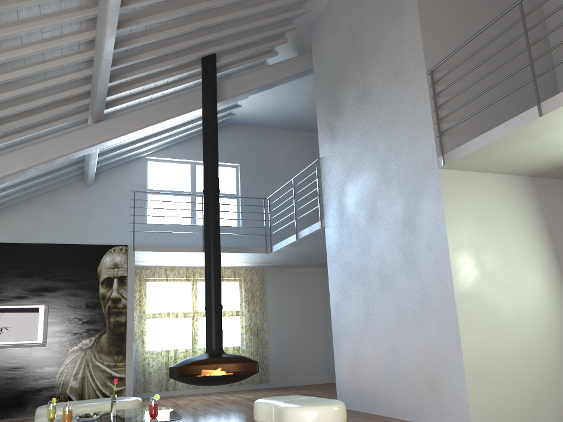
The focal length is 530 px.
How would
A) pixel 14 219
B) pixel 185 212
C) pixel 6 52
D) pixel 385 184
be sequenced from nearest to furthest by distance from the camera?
pixel 6 52, pixel 385 184, pixel 14 219, pixel 185 212

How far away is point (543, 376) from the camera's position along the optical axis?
518cm

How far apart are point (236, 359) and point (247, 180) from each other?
17.5 ft

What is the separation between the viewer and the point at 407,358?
18.6ft

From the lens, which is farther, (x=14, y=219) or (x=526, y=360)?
(x=14, y=219)

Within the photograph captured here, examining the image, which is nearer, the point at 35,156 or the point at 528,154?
the point at 528,154

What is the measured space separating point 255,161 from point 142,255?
3841 millimetres

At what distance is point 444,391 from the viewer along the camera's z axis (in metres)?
5.11

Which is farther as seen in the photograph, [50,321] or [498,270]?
[50,321]

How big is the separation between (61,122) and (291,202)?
5.76m

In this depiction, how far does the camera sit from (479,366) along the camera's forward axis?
4933mm

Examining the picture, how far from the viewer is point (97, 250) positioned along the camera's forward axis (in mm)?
8659

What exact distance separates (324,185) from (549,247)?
3.18 meters

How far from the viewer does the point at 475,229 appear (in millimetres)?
5320

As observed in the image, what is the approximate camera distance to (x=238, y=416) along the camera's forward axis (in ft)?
21.6

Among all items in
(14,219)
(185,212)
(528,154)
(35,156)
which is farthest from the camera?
(185,212)

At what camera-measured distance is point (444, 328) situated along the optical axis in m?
5.15

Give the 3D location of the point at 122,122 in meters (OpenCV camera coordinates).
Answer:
(-2.32, -1.29, 7.69)

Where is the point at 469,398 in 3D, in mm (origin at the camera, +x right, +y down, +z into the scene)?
(1713, 1706, 4805)

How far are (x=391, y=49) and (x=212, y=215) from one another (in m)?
3.15

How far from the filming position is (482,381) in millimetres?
4902

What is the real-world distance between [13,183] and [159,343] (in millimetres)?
7438

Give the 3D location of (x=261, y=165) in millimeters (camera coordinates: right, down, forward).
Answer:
(-455, -1045, 12040)
